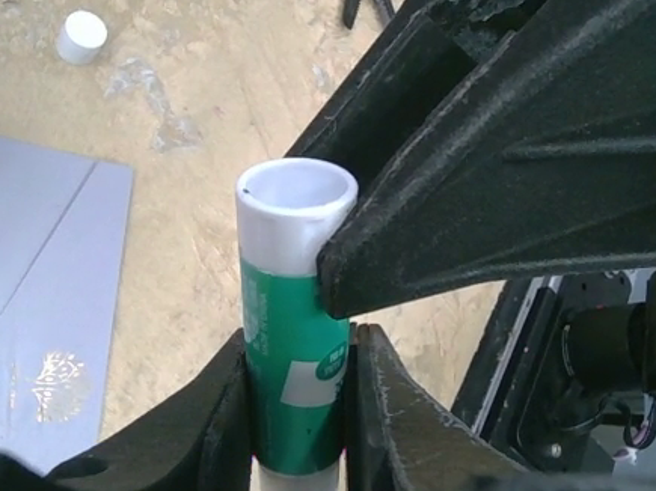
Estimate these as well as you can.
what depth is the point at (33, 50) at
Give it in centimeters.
32.0 centimeters
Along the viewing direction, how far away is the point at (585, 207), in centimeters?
11.1 centimeters
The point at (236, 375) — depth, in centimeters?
11.4 centimeters
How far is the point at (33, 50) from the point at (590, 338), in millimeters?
401 millimeters
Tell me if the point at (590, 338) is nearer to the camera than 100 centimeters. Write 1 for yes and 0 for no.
1
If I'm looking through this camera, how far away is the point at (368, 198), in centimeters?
10.0 centimeters
